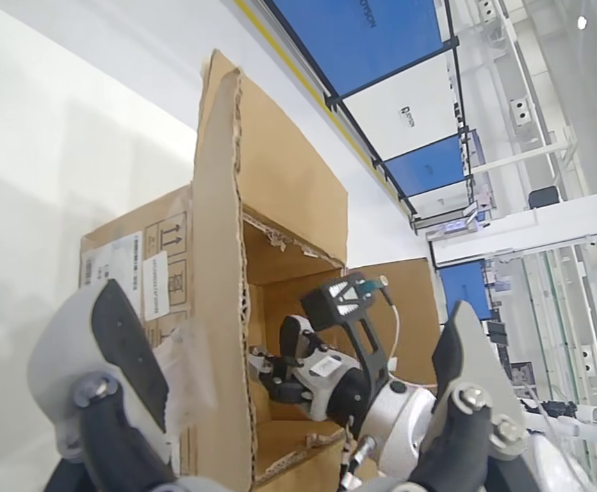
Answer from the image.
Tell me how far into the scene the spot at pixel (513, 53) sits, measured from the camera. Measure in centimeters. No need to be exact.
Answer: 639
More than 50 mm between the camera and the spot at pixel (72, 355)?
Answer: Yep.
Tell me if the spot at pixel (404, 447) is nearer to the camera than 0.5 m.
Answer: Yep.
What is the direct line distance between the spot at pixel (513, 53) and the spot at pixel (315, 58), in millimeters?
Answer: 5662
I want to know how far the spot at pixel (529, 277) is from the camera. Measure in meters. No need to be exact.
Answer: 7.07
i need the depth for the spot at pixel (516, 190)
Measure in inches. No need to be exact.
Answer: 264
